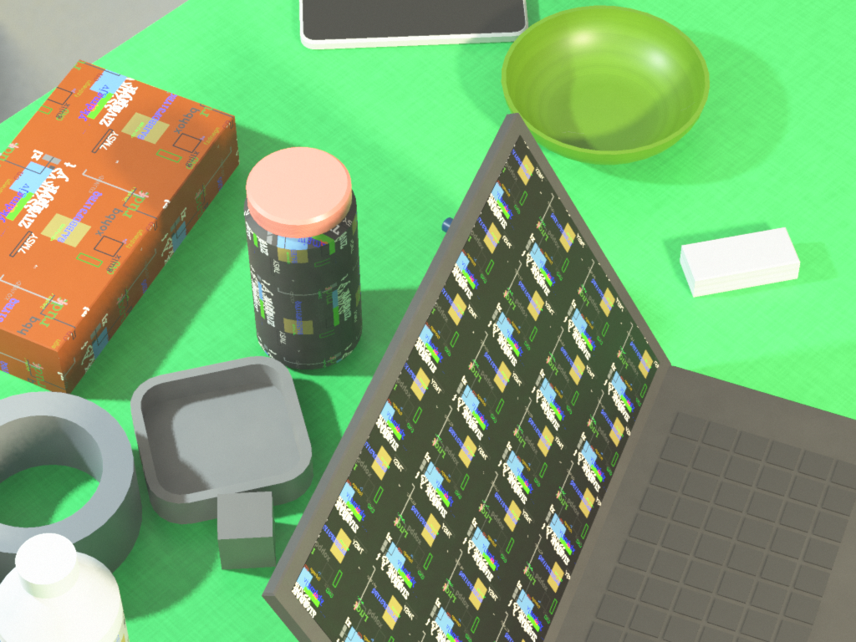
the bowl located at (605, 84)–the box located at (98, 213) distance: 1 ft
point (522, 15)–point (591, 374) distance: 1 ft
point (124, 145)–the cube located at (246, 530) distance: 1 ft
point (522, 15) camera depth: 5 ft
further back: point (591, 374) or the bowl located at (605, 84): The bowl located at (605, 84)
